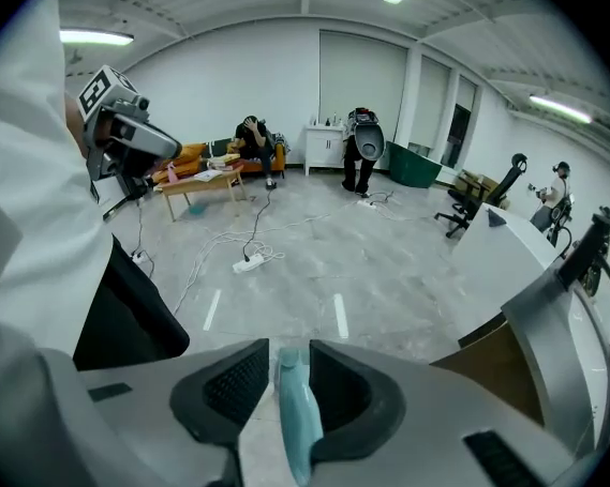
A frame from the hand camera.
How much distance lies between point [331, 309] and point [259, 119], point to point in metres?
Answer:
2.99m
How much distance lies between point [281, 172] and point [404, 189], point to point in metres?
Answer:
2.07m
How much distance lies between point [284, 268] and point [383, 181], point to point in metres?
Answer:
2.51m
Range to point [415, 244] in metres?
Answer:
1.38m
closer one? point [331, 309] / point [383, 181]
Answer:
point [331, 309]
